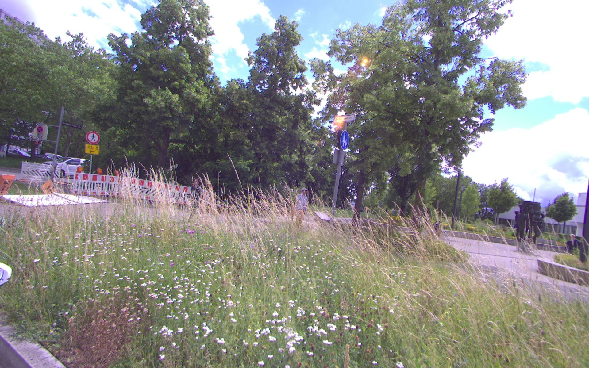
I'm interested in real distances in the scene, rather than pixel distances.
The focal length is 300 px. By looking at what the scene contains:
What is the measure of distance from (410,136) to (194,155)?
14038mm

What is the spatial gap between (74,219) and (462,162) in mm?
13303

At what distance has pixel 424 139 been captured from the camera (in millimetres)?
11592

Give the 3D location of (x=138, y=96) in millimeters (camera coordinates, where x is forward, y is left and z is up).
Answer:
(15566, 8089, 4722)

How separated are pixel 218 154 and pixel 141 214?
1366cm

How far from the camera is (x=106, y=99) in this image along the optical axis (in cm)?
1833

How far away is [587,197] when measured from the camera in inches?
407

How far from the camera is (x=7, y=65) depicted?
2808cm

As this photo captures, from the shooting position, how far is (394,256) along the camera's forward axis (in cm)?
545

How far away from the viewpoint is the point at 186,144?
19.8m

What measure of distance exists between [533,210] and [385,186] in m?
11.0

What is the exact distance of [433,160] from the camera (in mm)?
11844

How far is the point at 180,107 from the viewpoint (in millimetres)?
15217

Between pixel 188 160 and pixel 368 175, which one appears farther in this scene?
pixel 188 160

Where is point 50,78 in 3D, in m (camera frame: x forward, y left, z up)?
(27.93, 22.64, 10.15)

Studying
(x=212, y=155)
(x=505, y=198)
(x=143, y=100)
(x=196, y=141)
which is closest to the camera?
(x=143, y=100)

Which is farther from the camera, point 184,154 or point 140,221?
point 184,154

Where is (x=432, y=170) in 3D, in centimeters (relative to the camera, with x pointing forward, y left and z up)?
(1177, -529, 80)

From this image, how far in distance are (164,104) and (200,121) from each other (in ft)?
8.55

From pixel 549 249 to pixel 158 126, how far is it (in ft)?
101

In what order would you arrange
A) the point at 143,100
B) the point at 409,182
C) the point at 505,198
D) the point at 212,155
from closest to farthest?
the point at 143,100
the point at 212,155
the point at 409,182
the point at 505,198

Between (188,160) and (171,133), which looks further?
(188,160)

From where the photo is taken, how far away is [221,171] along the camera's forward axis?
1918 centimetres
